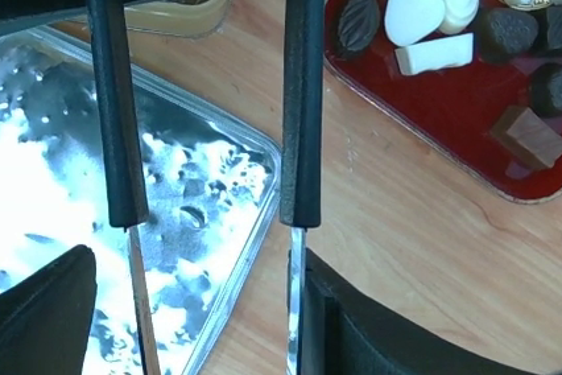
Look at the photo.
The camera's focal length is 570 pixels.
To centre the glossy red tray at 449,103 in a zoomed-in view, which direction should the image itself be dragged, left or right?
(A) right (B) left
Answer:
B
If one sentence says the glossy red tray at 449,103 is not left of centre and another says the glossy red tray at 449,103 is not right of centre, which sentence is correct, the second or the first?
(A) the second (B) the first
Answer:
B
